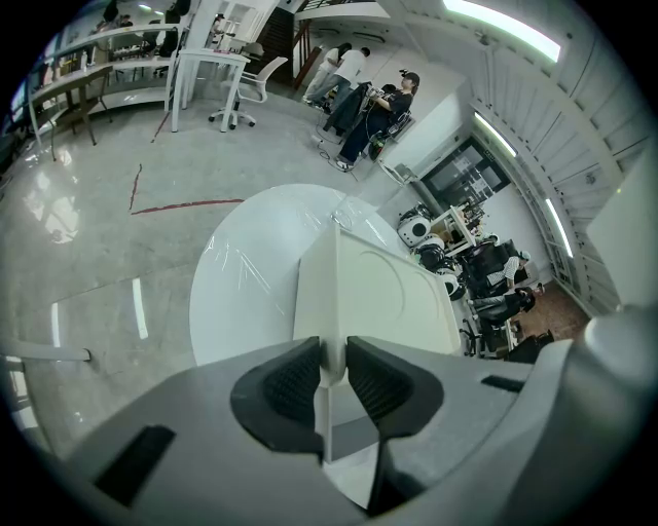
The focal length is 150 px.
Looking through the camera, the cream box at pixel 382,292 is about 15.9 cm away.
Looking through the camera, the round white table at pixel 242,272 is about 16.7 cm away.
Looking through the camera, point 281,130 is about 168.7 cm away.
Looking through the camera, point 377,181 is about 20.5 cm away.
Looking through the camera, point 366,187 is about 22.1 cm away.
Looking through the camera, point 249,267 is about 17.4 cm away.
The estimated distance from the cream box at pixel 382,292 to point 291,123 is 293.3 cm.
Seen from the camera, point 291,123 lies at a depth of 193.9 cm.
